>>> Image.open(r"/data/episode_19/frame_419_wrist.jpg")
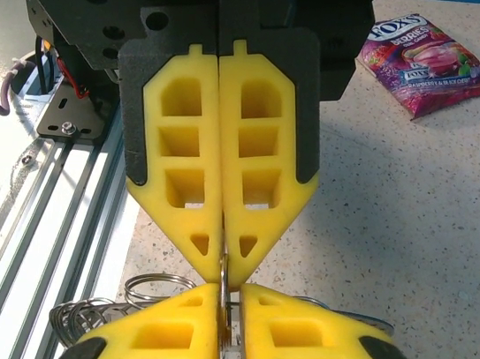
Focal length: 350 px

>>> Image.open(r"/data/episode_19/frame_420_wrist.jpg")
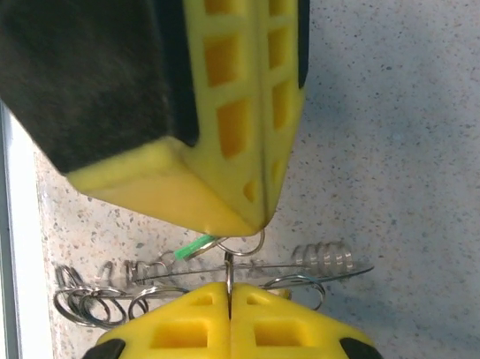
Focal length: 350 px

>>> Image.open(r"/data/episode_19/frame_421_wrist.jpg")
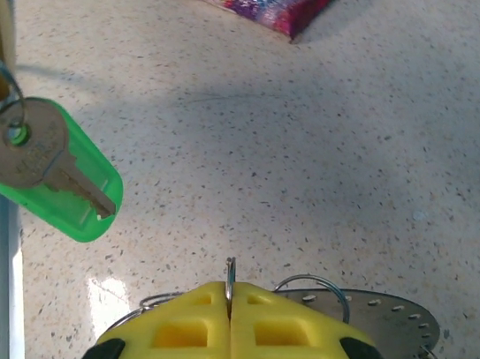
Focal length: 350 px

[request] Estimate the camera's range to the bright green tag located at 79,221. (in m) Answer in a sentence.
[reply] That's 0.080m.
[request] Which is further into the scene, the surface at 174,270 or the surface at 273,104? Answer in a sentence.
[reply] The surface at 273,104 lies farther out.
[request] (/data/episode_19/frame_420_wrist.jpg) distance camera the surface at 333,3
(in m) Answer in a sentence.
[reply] The surface at 333,3 sits about 0.313m away.
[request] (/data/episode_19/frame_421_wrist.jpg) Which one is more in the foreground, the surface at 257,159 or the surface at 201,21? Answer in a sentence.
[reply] It's the surface at 257,159.
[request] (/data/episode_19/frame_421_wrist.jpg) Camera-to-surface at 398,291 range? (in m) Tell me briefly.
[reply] About 0.217m from the camera.
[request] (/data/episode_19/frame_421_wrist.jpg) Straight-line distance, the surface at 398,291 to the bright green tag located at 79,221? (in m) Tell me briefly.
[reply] Roughly 0.201m in a straight line.
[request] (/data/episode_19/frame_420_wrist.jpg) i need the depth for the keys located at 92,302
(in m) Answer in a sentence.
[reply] That's 0.222m.
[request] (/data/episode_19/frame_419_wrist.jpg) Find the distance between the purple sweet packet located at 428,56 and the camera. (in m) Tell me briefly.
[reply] Approximately 0.409m.
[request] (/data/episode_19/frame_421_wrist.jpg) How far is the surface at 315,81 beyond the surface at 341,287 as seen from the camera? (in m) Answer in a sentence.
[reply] That's about 0.080m.
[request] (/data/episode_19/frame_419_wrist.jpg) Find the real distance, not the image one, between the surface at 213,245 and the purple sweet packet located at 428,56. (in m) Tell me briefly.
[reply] Approximately 0.423m.
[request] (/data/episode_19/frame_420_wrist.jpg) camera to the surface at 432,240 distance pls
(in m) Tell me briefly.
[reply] Roughly 0.276m from the viewpoint.
